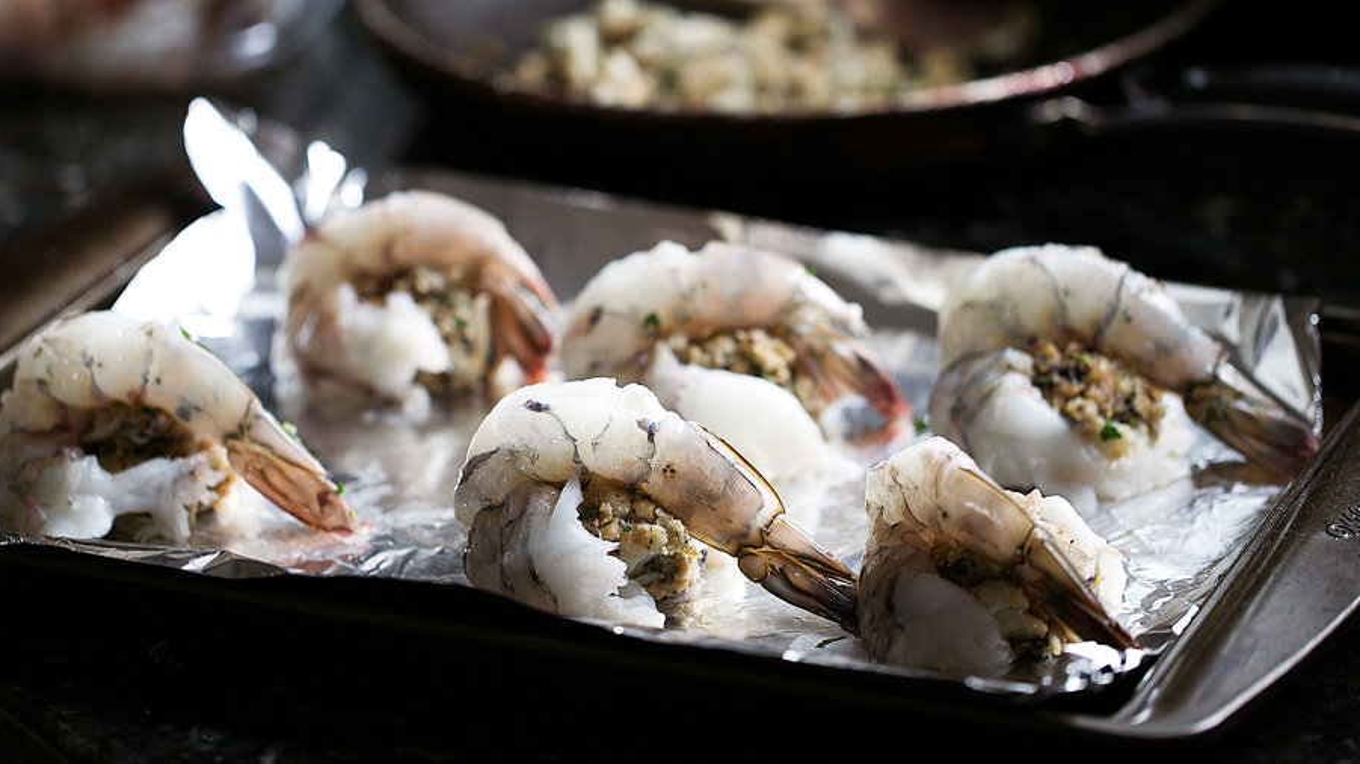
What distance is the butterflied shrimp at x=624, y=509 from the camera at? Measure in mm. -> 511 mm
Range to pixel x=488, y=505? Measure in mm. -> 513 mm
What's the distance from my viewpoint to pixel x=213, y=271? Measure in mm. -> 625 mm
